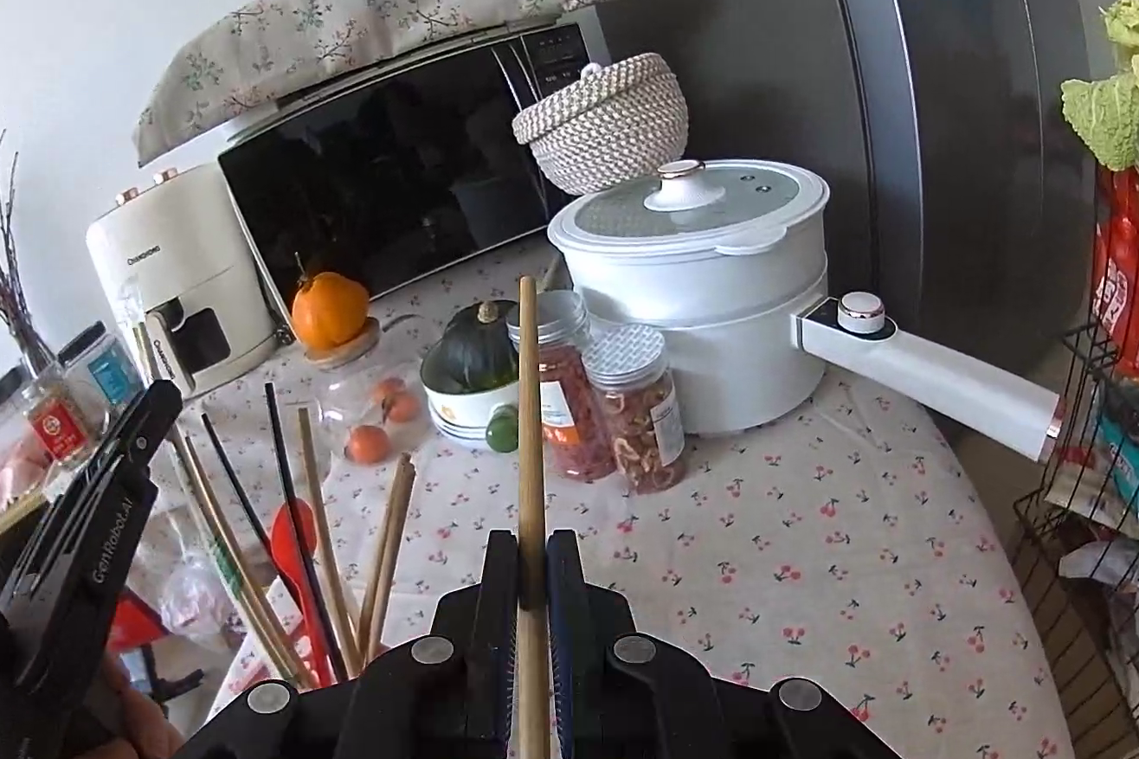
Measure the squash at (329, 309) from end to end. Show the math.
Real size: about 7.6 cm
Edges: (312, 349), (344, 276)
Apparent size = sqrt((344 - 312)^2 + (349 - 276)^2) = 80 px
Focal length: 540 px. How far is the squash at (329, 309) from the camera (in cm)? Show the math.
Distance = focal length * real size / apparent size = 540 * 7.6 / 80 = 51.3 cm
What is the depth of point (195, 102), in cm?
39.2
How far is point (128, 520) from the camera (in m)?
0.123
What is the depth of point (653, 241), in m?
0.333
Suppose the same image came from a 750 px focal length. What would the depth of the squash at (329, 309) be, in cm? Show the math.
Distance = focal length * real size / apparent size = 750 * 7.6 / 80 = 71.2 cm
